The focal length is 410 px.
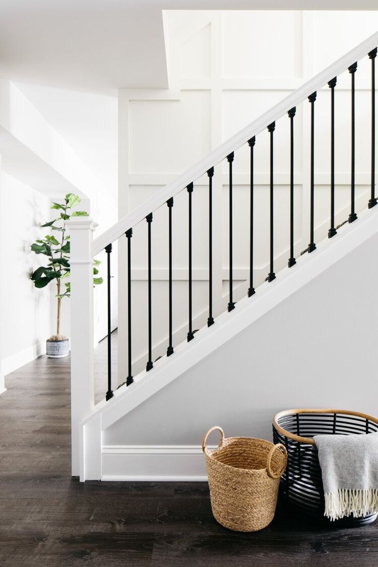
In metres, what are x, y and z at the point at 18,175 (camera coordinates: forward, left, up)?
(4.50, 1.86, 1.17)

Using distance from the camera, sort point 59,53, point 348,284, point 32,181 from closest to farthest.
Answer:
point 348,284, point 59,53, point 32,181

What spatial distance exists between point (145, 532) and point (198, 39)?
313 cm

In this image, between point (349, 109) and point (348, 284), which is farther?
point (349, 109)

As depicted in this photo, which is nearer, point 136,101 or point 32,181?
point 136,101

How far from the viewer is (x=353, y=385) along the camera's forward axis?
1986 mm

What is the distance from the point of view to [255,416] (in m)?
2.01

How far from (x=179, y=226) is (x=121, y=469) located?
1.73 metres

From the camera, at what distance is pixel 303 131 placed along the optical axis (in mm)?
3053

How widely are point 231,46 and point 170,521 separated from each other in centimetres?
308

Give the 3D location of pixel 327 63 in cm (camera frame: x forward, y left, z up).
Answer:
(305, -102, 162)

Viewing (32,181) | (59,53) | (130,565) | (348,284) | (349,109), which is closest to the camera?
(130,565)

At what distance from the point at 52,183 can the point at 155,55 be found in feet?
8.97

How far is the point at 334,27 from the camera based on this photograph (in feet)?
9.98

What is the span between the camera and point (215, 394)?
6.60ft

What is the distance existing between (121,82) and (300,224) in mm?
1650

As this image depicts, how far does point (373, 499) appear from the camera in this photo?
5.24 ft

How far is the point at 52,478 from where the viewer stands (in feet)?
6.67

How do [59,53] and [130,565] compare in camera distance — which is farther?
[59,53]

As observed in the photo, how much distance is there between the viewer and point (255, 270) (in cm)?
308

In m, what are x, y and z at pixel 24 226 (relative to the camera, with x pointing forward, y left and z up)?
(4.90, 1.95, 0.67)

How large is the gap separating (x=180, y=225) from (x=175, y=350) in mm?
1287

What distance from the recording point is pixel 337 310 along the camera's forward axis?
6.48ft
